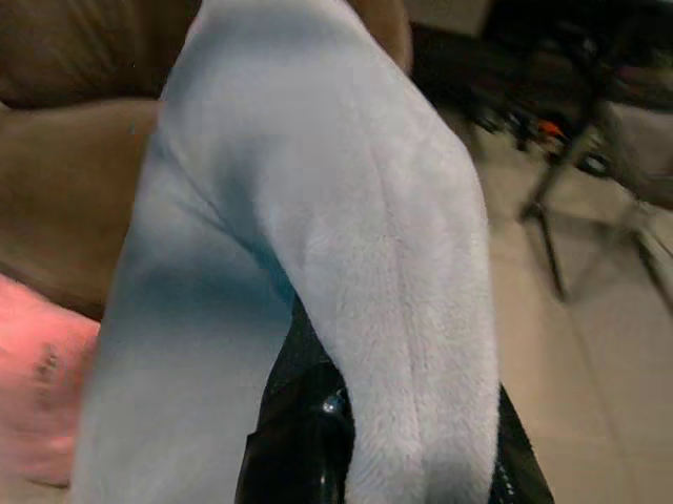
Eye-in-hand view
The z-distance from the camera to the pillow seen at (317, 210) is 2.7 in.
The straight-line distance between the pillow seen at (317, 210) and the point at (396, 219) is 0.5 in.
Along the optical axis, the point at (95, 66) is offset behind the point at (421, 213) by 34.1 in.
